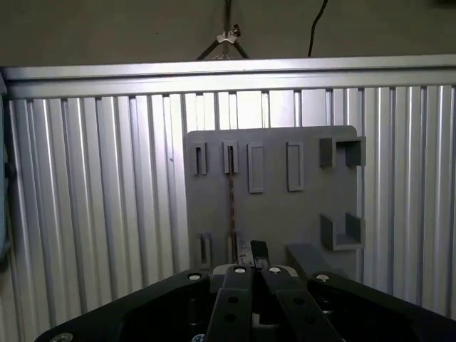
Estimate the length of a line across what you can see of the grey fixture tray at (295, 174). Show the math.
True size ≈ 20.7 cm
Opposite edges: (187, 202), (356, 202)
Size in the image = 356 - 187 = 169 px
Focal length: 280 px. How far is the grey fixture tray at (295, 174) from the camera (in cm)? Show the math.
Depth = focal length × true size / size in the image = 280 × 20.7 / 169 = 34.3 cm
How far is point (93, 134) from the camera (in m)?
0.333
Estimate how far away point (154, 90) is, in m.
0.331
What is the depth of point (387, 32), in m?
1.048
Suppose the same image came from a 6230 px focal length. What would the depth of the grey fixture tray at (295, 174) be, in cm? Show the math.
Depth = focal length × true size / size in the image = 6230 × 20.7 / 169 = 763.1 cm
